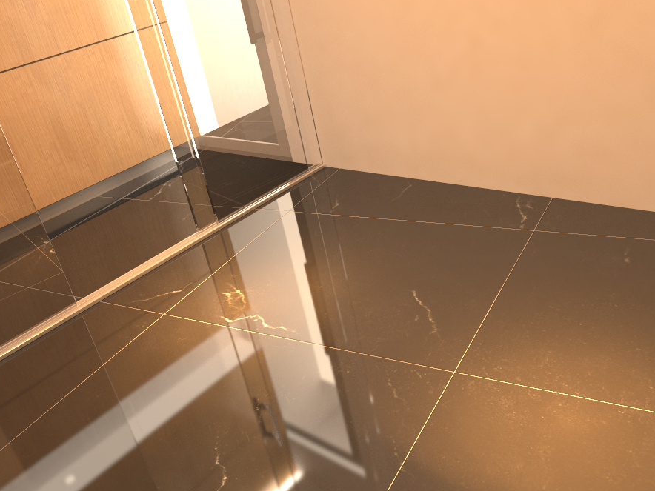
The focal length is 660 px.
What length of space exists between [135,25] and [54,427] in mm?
1790

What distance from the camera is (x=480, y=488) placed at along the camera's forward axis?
1.75 meters

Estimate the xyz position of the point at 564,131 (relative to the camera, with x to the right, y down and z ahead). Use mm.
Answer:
(1072, -515, 2941)

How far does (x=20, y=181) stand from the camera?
2762mm

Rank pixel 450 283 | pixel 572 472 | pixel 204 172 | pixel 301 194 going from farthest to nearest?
pixel 301 194, pixel 204 172, pixel 450 283, pixel 572 472

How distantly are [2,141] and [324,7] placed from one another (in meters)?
1.77

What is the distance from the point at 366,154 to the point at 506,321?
172cm

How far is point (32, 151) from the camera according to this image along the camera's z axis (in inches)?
157

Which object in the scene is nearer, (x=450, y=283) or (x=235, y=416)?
(x=235, y=416)

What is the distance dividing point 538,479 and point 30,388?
190cm

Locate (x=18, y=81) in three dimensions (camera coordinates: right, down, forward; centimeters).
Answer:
(-180, -96, 385)

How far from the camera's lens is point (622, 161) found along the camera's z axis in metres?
2.83

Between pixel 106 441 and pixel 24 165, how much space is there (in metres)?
2.35

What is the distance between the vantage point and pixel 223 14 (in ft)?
10.9

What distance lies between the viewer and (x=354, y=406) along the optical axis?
6.99 ft

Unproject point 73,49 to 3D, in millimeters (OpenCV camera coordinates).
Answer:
(-1567, -1213, 4058)

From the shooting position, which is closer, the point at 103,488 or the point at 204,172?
the point at 103,488

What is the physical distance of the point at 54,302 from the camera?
9.76 ft

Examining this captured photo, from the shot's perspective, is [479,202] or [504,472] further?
[479,202]

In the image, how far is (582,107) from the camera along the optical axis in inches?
112

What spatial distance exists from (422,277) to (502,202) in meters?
0.74

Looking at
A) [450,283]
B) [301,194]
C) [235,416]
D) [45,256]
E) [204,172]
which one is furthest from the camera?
[301,194]

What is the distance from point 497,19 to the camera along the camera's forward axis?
290cm
